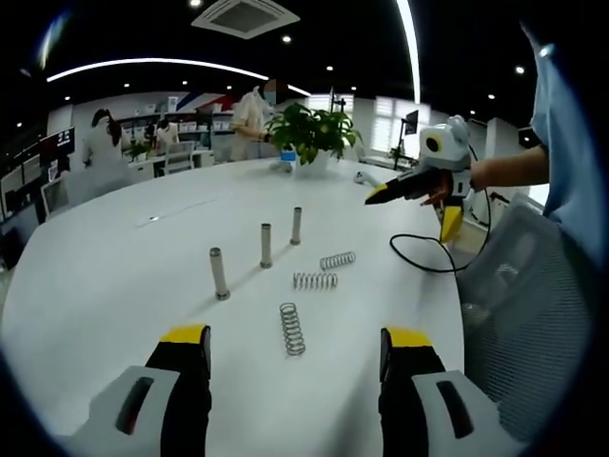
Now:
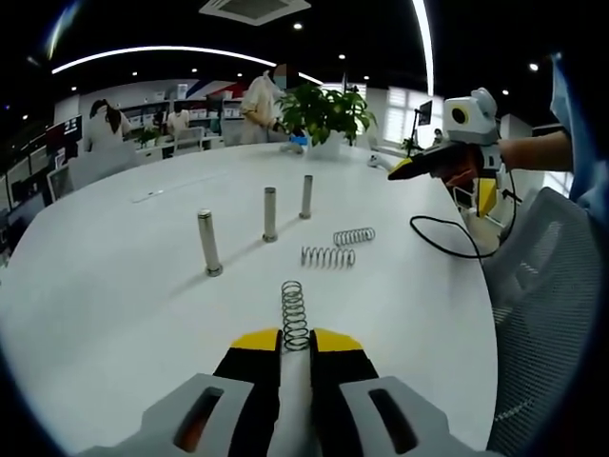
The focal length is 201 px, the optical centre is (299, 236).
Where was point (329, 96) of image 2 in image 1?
[317, 116]
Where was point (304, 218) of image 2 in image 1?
[295, 244]
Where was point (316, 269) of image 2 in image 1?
[305, 291]
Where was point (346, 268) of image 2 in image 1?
[331, 289]
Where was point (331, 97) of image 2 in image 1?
[318, 116]
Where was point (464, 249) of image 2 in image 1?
[440, 264]
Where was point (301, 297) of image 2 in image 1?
[296, 315]
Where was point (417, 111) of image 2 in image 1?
[403, 121]
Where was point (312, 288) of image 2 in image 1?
[304, 307]
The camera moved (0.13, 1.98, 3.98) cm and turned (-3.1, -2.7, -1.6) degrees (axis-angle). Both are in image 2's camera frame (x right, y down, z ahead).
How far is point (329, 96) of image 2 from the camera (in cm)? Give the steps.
Match in image 1: (317, 116)
Lens distortion: too large to triangulate
Depth by eye ≈ 63.4 cm
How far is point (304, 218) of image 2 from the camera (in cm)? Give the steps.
Match in image 1: (295, 244)
Lens distortion: small
With the camera's turn undone = (295, 244) rotated by (3.1, 2.7, 1.6) degrees = (304, 233)
Parallax in y = 233 - 218 = 15 px
Pixels from centre = 233 - 236 = -3 px
Depth = (focal length * move down - pixels from centre * move ahead) / parallax = (201 * 1.98 - (-3) * 3.98) / 15 = (397.98 - (-11.94)) / 15 = 409.92 / 15 = 27.3 cm
